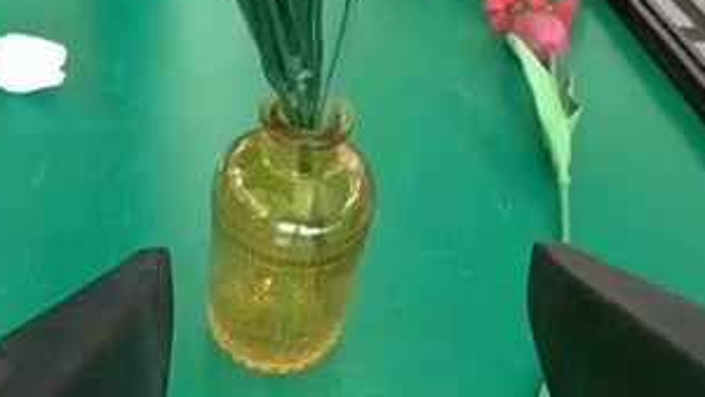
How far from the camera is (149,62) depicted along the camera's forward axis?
0.464 meters

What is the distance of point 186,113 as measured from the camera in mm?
438

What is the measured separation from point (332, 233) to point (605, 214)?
211 mm

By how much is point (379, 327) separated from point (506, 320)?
0.062 metres

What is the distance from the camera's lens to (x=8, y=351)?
7.1 cm

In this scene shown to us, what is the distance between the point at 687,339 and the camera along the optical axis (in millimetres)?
81

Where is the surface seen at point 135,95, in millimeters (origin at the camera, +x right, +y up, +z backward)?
(-129, 61, -442)

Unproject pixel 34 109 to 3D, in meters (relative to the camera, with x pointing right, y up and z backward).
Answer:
(-0.182, 0.051, -0.422)

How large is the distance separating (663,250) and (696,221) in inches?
1.36

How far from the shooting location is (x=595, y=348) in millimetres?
91

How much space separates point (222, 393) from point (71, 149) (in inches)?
6.53

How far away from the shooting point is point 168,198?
15.46 inches

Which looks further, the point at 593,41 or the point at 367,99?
the point at 593,41

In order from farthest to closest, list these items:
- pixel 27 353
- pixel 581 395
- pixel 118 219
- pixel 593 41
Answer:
pixel 593 41 > pixel 118 219 > pixel 581 395 > pixel 27 353

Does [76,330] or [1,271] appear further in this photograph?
[1,271]

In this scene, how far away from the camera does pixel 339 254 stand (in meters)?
0.290

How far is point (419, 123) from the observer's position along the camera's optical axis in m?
0.464

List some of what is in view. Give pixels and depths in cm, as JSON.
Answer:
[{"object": "small amber vase", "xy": [287, 268], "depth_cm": 28.5}]
